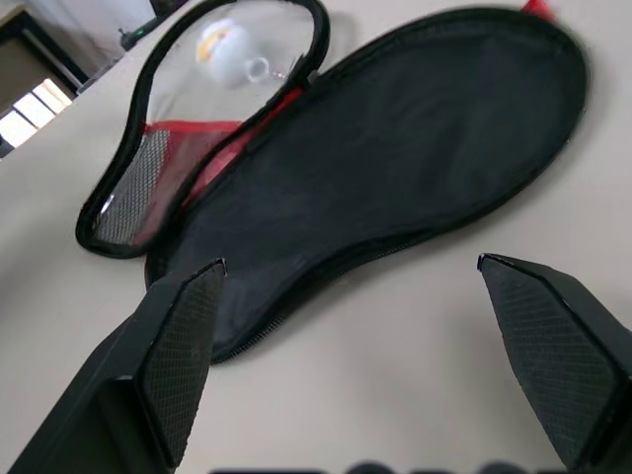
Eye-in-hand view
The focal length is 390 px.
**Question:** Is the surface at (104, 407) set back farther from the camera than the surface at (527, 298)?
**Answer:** no

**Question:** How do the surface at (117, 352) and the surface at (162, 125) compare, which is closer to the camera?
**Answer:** surface at (117, 352)

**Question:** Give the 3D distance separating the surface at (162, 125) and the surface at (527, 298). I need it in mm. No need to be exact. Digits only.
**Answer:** 320

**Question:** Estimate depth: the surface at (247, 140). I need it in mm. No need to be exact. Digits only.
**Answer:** 268

